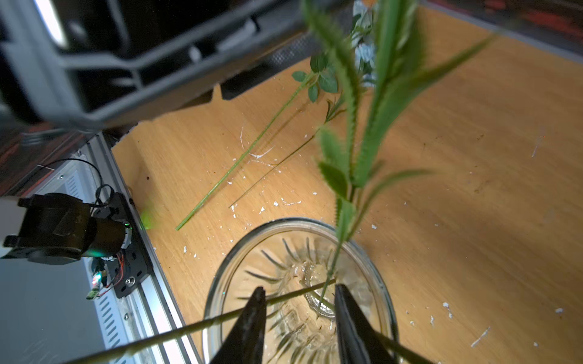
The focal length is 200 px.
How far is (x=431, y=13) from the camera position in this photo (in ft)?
1.33

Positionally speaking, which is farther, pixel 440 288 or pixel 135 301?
pixel 135 301

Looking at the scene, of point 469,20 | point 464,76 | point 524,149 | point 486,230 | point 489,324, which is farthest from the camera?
point 469,20

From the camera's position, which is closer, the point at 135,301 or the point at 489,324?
the point at 489,324

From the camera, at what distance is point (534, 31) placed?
34.3 centimetres

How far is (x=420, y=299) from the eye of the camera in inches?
10.28

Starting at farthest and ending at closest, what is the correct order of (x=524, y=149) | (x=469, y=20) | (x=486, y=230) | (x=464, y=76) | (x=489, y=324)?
(x=469, y=20) → (x=464, y=76) → (x=524, y=149) → (x=486, y=230) → (x=489, y=324)

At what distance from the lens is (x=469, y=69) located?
1.144 feet

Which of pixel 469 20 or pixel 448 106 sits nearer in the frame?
pixel 448 106

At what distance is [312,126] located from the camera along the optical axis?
38.6 cm

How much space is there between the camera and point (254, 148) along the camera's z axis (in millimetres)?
402

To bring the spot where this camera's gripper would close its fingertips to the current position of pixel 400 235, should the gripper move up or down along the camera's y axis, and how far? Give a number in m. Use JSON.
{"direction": "down", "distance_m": 0.022}

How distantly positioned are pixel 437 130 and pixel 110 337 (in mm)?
630

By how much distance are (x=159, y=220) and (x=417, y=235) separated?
1.491ft

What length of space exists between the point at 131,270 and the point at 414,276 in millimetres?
467

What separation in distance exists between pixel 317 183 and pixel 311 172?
0.85 inches

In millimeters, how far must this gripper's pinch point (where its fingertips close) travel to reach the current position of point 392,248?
239

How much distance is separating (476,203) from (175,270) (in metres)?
0.48

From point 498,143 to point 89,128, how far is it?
0.43m

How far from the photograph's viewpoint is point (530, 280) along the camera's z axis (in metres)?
0.24

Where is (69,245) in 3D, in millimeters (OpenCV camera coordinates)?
(-326, 88, 295)

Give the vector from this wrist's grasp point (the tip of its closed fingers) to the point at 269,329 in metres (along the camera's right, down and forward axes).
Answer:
(-0.034, 0.132, 0.171)

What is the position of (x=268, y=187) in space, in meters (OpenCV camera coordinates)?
(-0.047, 0.012, 0.366)

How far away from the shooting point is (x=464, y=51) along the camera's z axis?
0.35 meters

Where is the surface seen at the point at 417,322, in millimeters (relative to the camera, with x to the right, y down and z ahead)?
(153, 166, 254)

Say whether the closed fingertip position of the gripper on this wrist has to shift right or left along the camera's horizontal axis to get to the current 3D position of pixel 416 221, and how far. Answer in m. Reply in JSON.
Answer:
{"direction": "right", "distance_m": 0.173}

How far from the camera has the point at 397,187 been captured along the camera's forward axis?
0.31m
